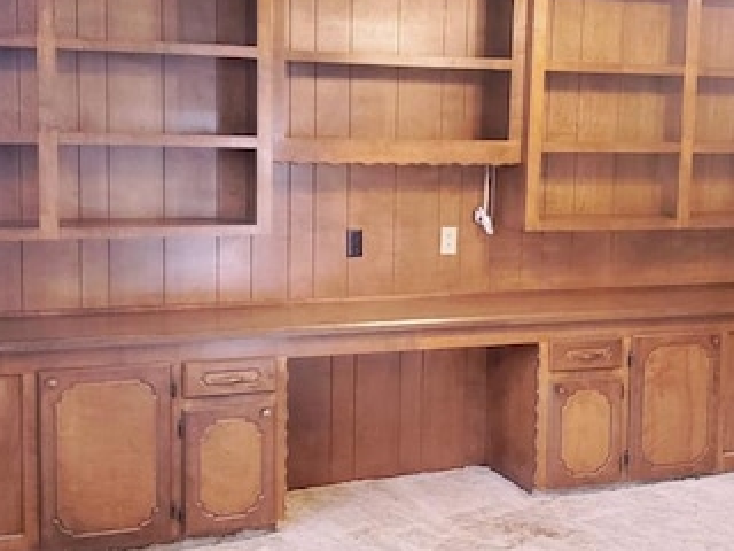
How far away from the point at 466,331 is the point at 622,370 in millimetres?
722

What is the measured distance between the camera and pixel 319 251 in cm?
438

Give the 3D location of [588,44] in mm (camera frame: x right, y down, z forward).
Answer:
(957, -996, 4615)

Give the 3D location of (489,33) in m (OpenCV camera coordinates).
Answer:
(0.51, -1.01, 4.49)

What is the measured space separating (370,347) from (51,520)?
4.05ft

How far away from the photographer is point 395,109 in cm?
438

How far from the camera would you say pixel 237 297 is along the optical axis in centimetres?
428

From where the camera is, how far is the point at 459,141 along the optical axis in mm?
4337

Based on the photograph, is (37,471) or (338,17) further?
(338,17)

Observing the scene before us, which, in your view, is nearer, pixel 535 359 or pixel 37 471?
pixel 37 471

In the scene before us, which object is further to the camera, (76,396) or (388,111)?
(388,111)

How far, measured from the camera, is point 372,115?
4.35m

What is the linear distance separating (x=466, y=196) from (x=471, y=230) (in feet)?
0.49

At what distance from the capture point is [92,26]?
3.95 meters

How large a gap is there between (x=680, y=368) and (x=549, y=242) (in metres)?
0.78

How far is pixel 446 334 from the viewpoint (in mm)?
4068

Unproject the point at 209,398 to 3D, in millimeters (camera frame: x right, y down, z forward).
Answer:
(-540, 423, 3759)

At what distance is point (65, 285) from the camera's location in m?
4.04

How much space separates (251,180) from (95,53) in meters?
0.72

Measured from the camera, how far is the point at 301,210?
433 cm

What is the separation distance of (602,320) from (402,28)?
1424 millimetres
